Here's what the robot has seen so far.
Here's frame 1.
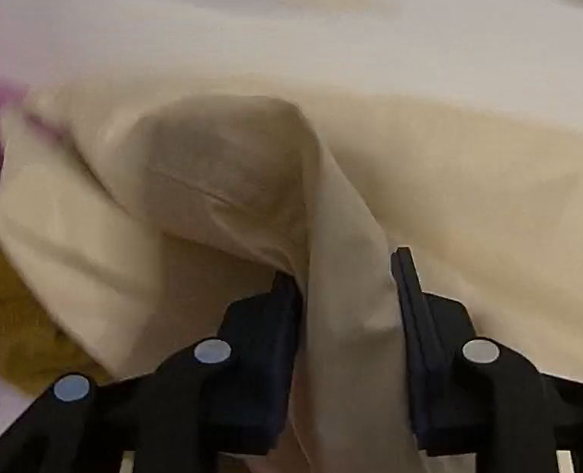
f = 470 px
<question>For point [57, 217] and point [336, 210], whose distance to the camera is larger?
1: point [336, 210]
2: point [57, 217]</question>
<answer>2: point [57, 217]</answer>
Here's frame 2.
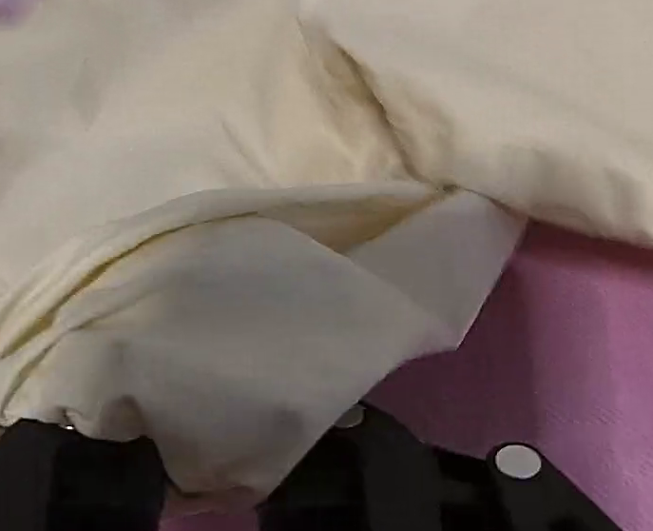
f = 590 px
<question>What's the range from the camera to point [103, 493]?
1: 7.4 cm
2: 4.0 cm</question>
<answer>1: 7.4 cm</answer>
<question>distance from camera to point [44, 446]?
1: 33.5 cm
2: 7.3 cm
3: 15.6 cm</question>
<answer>2: 7.3 cm</answer>
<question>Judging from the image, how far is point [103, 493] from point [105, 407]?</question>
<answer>1.3 cm.</answer>
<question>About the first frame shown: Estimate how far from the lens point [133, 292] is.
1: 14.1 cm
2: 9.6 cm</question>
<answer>1: 14.1 cm</answer>
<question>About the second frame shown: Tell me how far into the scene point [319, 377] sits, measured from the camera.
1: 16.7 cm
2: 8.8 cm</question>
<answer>2: 8.8 cm</answer>
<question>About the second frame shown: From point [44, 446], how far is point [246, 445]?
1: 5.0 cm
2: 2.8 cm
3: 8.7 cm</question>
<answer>2: 2.8 cm</answer>
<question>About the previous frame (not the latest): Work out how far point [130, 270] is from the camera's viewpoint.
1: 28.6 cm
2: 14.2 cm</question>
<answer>2: 14.2 cm</answer>
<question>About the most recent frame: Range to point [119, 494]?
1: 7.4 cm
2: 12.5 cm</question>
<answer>1: 7.4 cm</answer>
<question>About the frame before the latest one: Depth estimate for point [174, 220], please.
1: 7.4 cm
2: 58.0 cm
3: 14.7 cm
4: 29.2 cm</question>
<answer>3: 14.7 cm</answer>
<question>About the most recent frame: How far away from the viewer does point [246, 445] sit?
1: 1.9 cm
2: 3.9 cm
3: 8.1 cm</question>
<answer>3: 8.1 cm</answer>
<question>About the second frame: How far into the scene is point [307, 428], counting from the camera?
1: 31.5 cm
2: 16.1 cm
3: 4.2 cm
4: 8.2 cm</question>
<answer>4: 8.2 cm</answer>
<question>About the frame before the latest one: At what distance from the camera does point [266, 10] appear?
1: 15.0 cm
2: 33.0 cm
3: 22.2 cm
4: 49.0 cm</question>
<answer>3: 22.2 cm</answer>
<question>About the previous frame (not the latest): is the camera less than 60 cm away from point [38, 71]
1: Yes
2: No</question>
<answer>1: Yes</answer>
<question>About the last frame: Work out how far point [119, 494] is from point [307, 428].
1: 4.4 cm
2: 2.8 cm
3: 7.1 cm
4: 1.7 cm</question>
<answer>2: 2.8 cm</answer>
